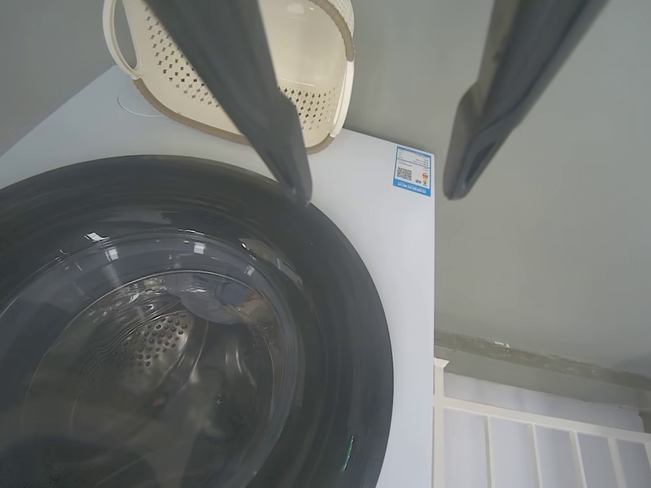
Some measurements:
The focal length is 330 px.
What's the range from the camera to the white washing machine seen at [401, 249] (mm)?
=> Close to 436 mm.
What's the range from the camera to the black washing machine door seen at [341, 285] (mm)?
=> Estimated at 358 mm.
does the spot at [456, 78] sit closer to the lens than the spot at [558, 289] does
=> Yes
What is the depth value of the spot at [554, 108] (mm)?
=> Somewhere near 474 mm.
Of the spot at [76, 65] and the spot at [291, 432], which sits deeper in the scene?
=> It would be the spot at [76, 65].
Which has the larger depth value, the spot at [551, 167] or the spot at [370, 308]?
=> the spot at [551, 167]
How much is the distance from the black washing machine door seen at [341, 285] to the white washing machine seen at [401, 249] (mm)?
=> I'd say 121 mm.
